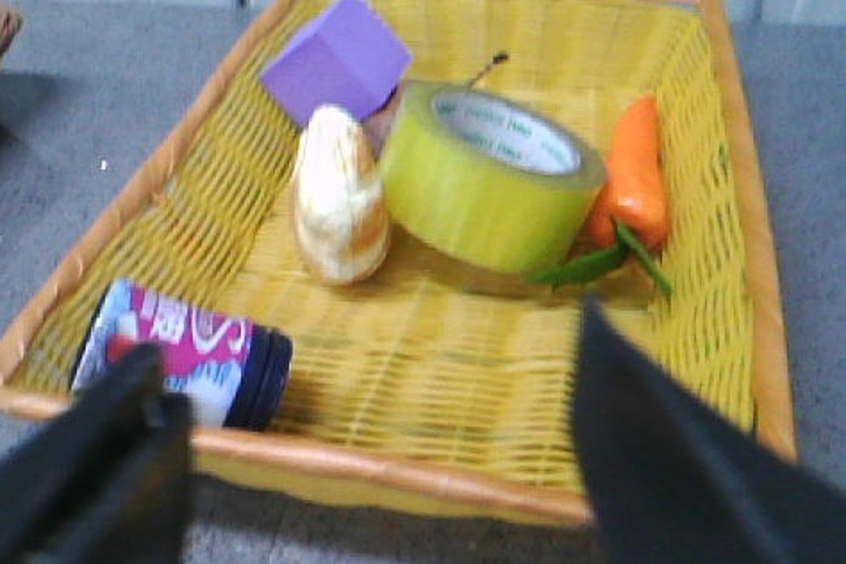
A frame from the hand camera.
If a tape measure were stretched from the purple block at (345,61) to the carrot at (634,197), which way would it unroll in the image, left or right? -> right
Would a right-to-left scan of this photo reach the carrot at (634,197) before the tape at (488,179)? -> yes
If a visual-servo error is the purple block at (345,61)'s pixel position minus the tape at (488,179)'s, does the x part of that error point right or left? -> left
